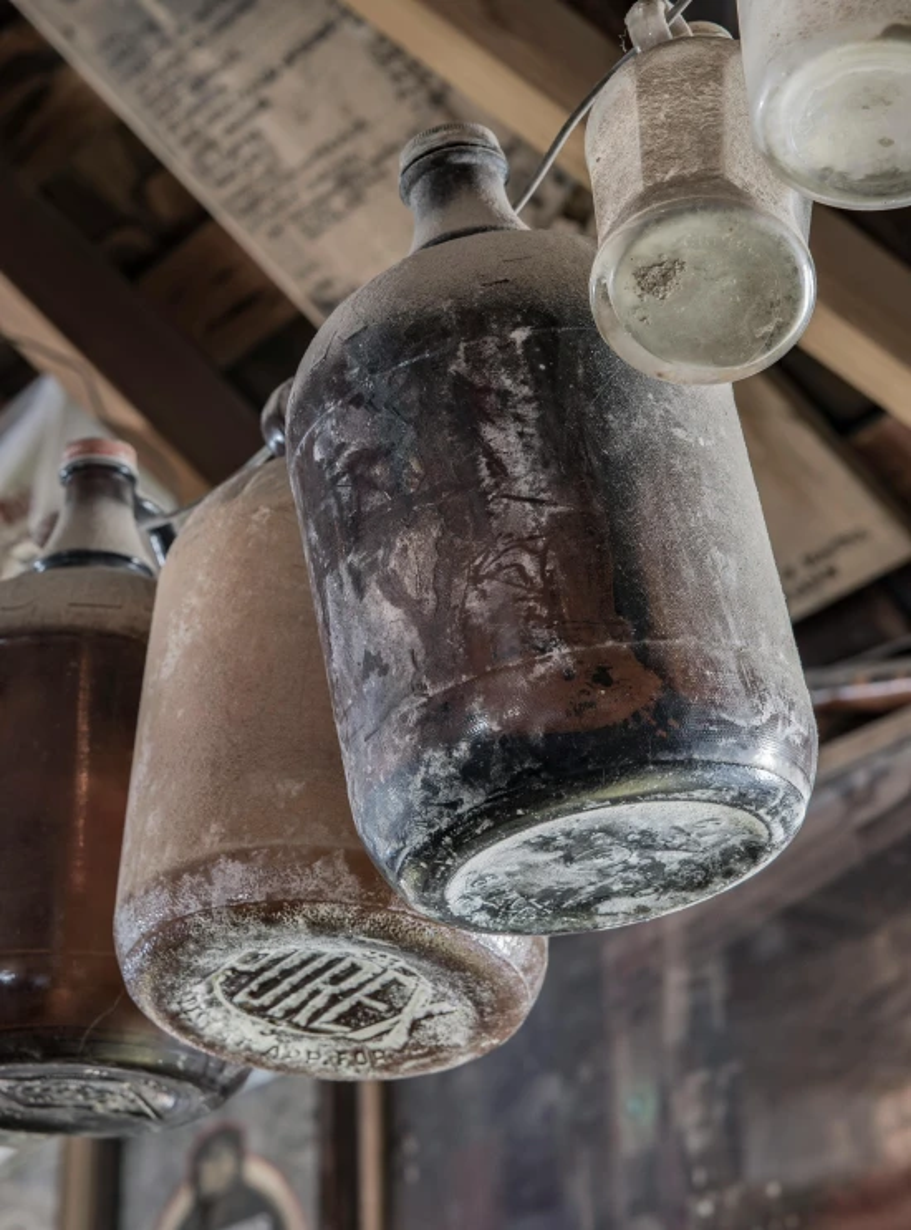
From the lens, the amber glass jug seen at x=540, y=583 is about 0.827 m away.
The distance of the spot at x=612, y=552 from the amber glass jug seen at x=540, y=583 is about 0.027 m.
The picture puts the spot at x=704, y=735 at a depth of 0.821 m.
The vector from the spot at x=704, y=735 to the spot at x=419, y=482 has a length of 0.131 m.
